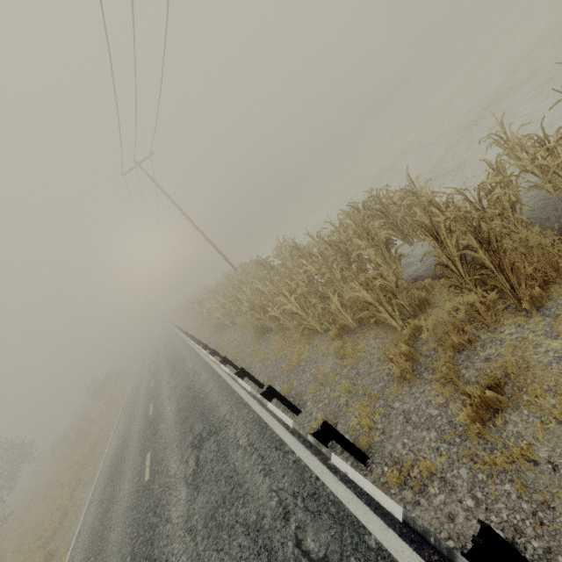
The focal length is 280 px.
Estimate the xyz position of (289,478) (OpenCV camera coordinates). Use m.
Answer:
(0.14, 3.20, 4.56)

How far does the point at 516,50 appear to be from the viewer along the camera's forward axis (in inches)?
590

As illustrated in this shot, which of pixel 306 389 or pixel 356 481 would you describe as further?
pixel 306 389

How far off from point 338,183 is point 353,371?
88.0 feet

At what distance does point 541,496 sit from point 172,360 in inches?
839

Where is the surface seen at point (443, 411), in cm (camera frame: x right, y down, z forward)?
(214, 171, 369)

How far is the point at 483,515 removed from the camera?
2.70 m

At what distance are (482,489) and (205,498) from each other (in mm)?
5107

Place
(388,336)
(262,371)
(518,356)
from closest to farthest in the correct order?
(518,356)
(388,336)
(262,371)

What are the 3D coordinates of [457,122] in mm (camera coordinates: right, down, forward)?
(8363, -7491, 13281)

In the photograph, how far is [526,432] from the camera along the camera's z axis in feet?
9.55

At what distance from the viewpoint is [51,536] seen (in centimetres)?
1230

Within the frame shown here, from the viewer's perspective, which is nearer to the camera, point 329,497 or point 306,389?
point 329,497

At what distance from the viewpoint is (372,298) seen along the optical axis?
522 cm

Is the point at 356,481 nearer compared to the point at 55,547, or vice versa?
the point at 356,481

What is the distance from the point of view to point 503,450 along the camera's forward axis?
2.91m

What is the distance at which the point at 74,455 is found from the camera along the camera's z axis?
2306 cm

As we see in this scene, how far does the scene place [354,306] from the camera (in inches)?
268

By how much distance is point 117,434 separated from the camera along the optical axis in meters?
16.8

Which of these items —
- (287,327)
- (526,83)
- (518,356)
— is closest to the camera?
(518,356)
